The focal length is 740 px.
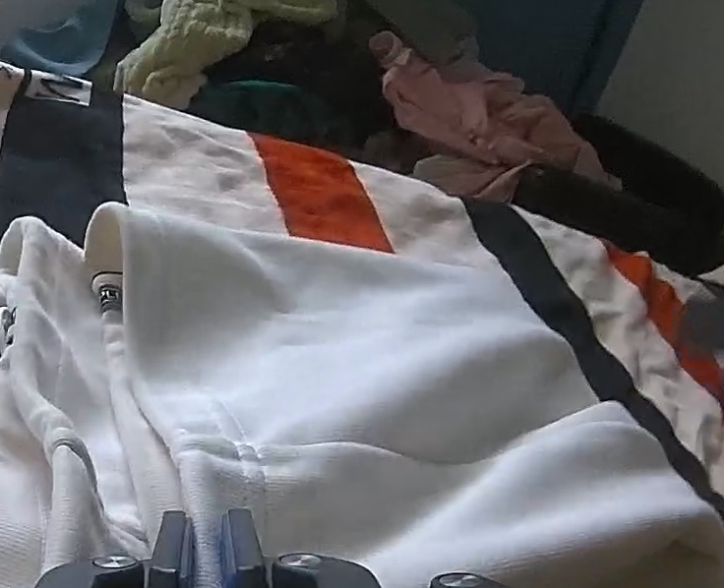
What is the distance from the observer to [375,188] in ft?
2.065

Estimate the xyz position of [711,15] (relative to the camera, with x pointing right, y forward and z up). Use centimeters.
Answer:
(104.3, 187.1, 80.3)

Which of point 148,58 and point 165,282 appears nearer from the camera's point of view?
point 165,282

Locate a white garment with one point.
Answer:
(346, 346)

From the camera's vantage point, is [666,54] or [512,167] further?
[666,54]

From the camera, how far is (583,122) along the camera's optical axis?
2049mm

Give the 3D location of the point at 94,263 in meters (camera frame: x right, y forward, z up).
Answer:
(-0.107, 0.288, 0.014)

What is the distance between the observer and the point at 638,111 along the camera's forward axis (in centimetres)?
207.3

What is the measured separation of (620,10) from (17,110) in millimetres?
2050

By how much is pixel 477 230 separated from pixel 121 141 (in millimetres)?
313

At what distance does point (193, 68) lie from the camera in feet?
4.004

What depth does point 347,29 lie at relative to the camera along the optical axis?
54.47 inches

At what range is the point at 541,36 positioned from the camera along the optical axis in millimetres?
1994

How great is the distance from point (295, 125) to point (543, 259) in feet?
2.314

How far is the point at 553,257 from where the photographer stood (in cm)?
69.7

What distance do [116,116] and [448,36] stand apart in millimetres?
1076

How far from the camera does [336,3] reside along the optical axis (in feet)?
4.633

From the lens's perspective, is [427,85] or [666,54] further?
[666,54]
